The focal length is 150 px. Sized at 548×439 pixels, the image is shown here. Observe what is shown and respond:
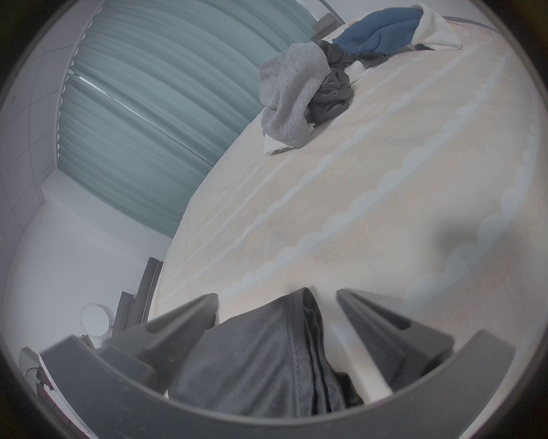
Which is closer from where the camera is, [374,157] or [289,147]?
[374,157]

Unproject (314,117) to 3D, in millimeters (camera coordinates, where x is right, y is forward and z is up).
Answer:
(66, 205, 166)

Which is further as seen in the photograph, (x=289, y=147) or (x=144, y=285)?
(x=144, y=285)

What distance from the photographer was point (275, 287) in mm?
133

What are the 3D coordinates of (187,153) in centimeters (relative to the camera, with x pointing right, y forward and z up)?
(-89.4, 131.8, 68.7)

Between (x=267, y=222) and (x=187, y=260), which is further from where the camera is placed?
(x=187, y=260)

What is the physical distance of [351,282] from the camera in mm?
89

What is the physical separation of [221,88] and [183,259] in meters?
1.35

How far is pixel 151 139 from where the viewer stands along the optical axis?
112.5cm

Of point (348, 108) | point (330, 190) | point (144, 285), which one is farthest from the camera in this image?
point (144, 285)

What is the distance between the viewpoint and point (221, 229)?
30.3 cm

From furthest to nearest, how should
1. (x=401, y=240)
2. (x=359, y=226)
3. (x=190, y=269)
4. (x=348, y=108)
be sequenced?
(x=190, y=269) → (x=348, y=108) → (x=359, y=226) → (x=401, y=240)

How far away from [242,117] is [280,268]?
1434mm

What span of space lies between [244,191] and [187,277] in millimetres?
266

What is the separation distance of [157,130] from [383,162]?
5.878 feet

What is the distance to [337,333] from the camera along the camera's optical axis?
0.256 feet

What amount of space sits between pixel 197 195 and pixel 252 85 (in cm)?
102.1

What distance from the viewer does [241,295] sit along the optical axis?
0.16 meters

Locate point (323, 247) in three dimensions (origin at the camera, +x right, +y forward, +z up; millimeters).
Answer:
(41, 118, -22)

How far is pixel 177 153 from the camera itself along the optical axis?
1298mm

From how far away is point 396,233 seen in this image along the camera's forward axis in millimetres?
81

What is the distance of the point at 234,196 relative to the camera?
1.111 ft

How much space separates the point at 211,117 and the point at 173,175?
2.601 ft
